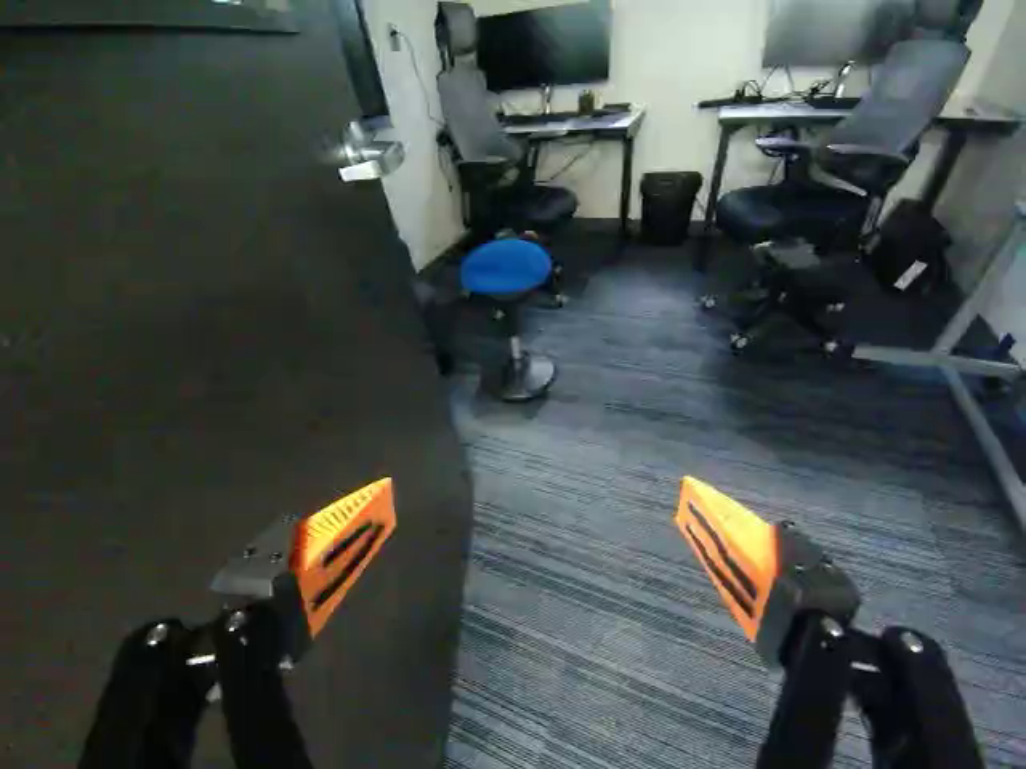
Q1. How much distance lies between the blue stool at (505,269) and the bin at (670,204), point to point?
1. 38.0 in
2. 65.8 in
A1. 2

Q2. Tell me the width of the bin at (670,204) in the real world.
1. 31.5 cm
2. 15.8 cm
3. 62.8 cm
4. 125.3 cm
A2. 1

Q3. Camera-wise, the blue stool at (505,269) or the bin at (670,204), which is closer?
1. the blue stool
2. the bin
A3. 1

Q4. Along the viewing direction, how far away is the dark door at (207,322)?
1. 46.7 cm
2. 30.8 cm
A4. 2

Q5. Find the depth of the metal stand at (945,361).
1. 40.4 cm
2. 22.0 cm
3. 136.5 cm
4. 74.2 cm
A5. 3

